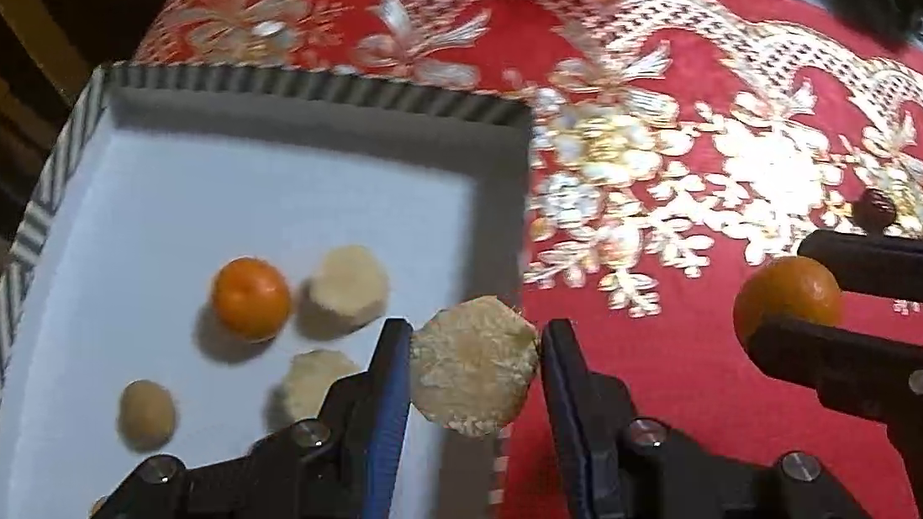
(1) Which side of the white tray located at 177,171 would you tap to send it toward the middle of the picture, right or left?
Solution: Left.
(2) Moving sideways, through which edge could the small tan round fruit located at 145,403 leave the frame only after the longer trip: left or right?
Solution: Right.
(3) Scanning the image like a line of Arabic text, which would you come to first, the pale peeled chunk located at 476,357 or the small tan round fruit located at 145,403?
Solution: The pale peeled chunk.
